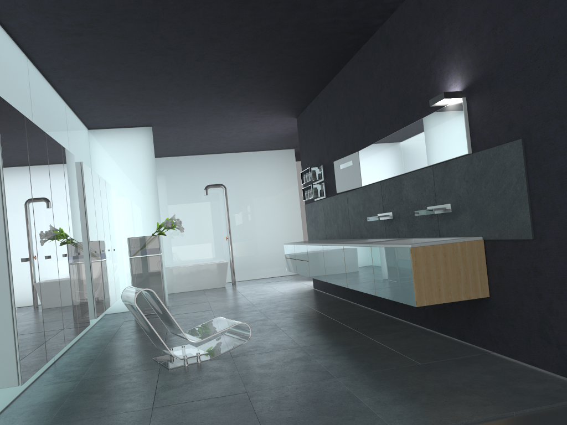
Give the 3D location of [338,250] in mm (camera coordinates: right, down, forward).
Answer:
(714, 363, 6423)

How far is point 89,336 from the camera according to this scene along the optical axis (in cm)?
760

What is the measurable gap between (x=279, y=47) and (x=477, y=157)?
332 centimetres

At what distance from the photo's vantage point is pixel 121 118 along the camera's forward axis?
30.8ft

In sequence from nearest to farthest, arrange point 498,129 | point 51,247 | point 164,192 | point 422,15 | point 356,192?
point 498,129 → point 51,247 → point 422,15 → point 356,192 → point 164,192

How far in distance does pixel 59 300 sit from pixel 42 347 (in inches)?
30.6

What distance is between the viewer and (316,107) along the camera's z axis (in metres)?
9.32

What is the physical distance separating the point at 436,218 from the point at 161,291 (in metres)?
5.87

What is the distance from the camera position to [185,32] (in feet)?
19.1

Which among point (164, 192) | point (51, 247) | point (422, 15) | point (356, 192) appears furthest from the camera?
point (164, 192)

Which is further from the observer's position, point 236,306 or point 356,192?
point 236,306

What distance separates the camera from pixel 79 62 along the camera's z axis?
6428mm

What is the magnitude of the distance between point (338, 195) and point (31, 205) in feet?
17.2

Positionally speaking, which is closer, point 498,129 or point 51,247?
point 498,129

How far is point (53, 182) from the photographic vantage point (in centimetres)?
519

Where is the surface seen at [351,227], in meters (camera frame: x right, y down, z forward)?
(1.11, 0.07, 7.96)

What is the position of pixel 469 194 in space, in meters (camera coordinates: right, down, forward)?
(1.76, -0.27, 4.66)

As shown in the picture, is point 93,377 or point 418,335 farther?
point 418,335

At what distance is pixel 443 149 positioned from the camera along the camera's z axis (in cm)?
499

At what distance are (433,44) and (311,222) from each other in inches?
225

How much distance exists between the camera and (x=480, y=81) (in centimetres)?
436

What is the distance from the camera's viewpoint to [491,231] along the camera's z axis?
14.4 ft

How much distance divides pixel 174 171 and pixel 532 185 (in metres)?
11.5
